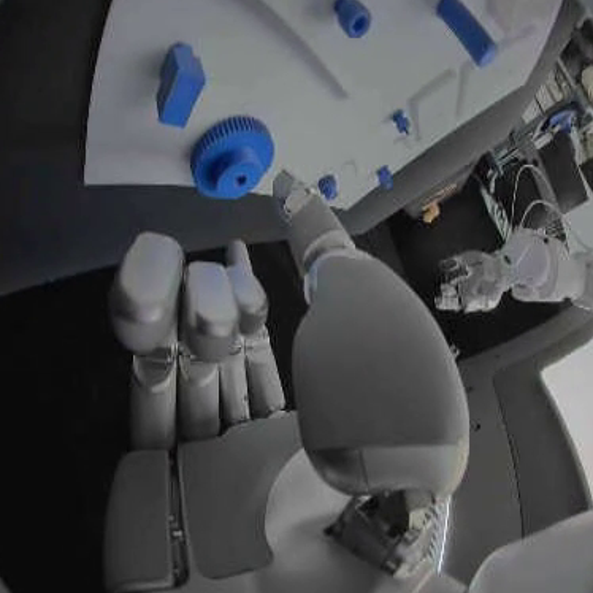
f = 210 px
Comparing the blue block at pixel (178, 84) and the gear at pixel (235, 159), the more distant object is the gear.
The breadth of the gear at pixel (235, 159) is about 57 millimeters.
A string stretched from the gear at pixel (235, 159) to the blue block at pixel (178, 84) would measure 63 millimeters.
